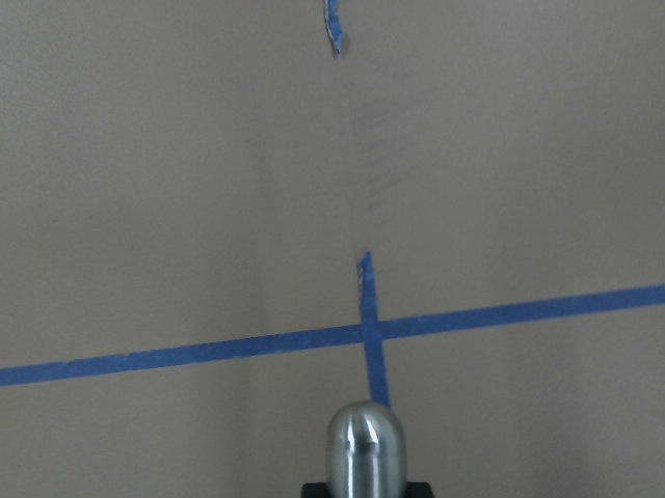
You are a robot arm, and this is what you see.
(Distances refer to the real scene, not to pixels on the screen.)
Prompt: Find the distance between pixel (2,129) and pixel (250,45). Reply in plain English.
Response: The distance is about 14.8 cm.

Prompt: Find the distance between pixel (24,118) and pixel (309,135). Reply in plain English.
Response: The distance is about 16.1 cm.

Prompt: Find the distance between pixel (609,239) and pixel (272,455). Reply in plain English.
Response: The distance is about 20.8 cm.

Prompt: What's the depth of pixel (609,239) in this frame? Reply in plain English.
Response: Its depth is about 24.6 cm.

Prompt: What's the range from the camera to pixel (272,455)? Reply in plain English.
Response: About 25.6 cm from the camera.

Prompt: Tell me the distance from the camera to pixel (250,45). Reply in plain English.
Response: Approximately 26.1 cm.

